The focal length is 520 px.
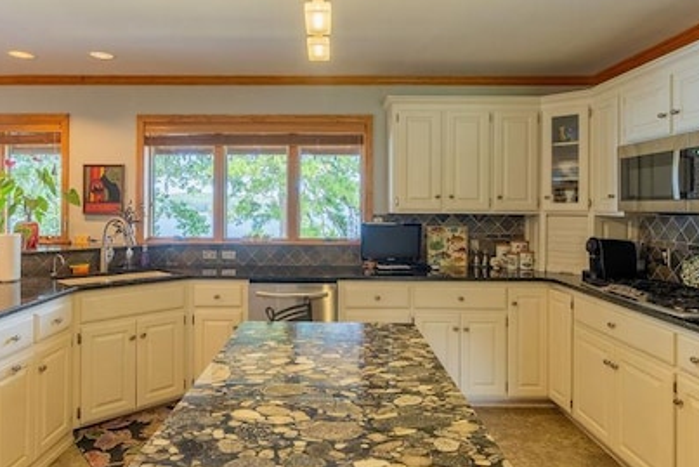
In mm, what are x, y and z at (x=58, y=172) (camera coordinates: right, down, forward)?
(-2436, -509, 4208)

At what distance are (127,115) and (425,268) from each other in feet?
8.90

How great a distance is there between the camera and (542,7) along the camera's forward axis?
9.15 ft

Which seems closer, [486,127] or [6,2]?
[6,2]

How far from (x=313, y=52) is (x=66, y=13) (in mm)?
1705

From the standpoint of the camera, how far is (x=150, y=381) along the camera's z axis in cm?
346

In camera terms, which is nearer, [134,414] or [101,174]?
[134,414]

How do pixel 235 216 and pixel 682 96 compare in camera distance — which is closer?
pixel 682 96

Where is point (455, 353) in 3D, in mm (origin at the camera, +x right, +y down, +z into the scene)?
(722, 820, 3713)

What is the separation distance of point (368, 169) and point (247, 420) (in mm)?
3223

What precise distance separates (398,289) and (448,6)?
73.1 inches

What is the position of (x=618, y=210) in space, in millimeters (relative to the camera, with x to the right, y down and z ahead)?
(1738, -155, 3492)

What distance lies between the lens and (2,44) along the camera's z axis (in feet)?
10.8

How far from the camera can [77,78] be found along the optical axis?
161 inches

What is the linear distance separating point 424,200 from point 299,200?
104 centimetres

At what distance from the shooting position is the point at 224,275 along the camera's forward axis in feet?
12.2

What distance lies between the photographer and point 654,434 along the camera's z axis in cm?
259

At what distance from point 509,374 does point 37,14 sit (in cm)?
372

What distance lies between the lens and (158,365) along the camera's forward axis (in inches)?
138

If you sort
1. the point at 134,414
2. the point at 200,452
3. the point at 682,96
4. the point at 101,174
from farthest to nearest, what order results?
the point at 101,174, the point at 134,414, the point at 682,96, the point at 200,452

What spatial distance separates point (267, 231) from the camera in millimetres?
4331

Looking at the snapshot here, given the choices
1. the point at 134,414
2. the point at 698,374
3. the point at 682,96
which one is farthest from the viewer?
the point at 134,414

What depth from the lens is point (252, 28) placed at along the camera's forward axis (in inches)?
120
